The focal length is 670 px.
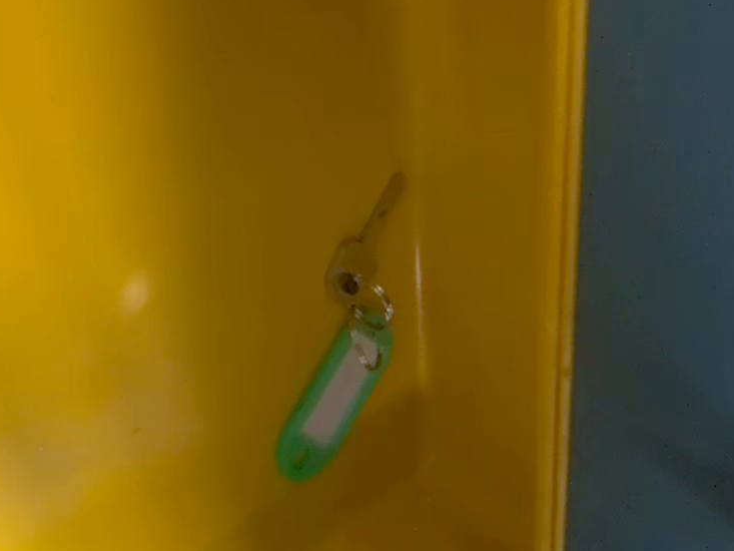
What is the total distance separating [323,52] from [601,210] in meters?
0.076

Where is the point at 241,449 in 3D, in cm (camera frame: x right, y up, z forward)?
(-3.4, -4.2, 17.7)

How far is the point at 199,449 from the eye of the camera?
166mm

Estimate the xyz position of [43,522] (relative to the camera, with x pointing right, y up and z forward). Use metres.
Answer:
(-0.071, -0.050, 0.140)

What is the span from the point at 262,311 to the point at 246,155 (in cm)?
3.8

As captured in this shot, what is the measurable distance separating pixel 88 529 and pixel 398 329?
99mm

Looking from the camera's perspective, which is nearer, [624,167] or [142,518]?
[624,167]

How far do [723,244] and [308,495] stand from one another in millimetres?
132

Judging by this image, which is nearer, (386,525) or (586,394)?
(586,394)

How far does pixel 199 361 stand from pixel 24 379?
0.138 feet

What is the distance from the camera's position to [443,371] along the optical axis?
20.9 centimetres

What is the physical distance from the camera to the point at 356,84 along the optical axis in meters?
0.171

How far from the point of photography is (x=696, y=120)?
10.2 cm

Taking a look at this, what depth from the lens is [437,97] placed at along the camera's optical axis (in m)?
0.179

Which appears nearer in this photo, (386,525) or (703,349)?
(703,349)

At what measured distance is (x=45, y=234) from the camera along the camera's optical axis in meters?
0.123

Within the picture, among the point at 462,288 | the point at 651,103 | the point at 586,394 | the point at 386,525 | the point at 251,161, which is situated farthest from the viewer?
the point at 386,525

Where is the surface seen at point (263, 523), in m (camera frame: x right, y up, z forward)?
(-0.030, -0.064, 0.189)

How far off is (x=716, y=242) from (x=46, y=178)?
0.370 feet

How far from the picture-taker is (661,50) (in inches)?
4.00

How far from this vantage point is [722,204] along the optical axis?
0.345 feet

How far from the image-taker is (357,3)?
0.538 feet

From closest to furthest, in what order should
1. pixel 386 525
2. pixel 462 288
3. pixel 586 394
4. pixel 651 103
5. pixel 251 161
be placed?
pixel 651 103, pixel 586 394, pixel 251 161, pixel 462 288, pixel 386 525
